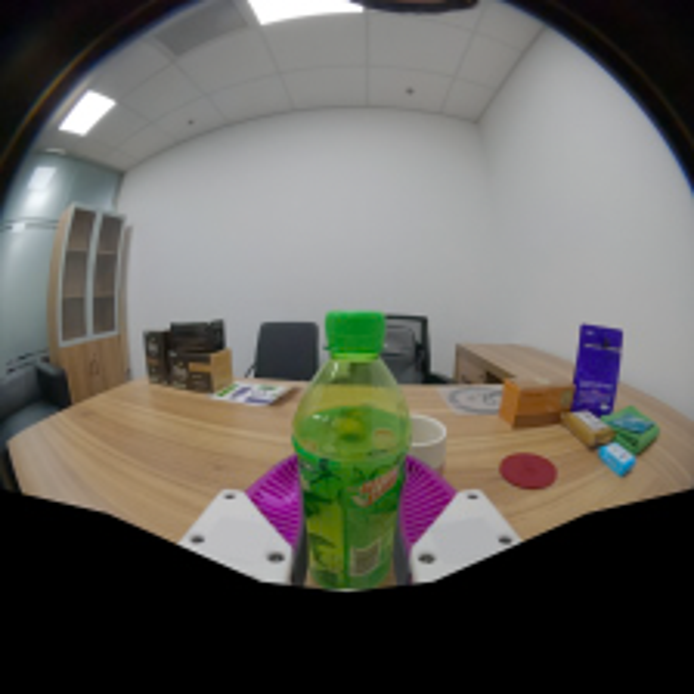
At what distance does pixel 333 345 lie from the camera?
4.23 inches

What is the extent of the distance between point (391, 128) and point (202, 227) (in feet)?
5.37

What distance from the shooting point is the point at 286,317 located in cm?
176.3

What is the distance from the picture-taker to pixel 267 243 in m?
1.71

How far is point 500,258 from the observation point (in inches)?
62.84

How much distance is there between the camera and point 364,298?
171.3cm

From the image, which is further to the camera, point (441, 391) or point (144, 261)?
point (144, 261)

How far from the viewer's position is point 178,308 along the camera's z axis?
71.67 inches

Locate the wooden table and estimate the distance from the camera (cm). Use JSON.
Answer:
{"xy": [156, 435], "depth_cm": 34.3}

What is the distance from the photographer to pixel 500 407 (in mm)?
447

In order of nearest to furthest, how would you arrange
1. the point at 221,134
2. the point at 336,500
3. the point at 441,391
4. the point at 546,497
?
the point at 336,500 < the point at 546,497 < the point at 441,391 < the point at 221,134

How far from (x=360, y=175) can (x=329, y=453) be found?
1935mm

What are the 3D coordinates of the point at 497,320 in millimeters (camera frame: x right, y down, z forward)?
(1027, -172, 1670)

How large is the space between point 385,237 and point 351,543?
5.768 ft

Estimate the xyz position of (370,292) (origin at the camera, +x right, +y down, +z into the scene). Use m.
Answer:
(0.137, -0.336, 1.705)

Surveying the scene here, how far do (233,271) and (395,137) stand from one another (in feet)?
5.08

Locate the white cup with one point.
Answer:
[422, 438]

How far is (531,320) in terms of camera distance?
1259mm

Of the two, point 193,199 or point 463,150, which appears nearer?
point 463,150
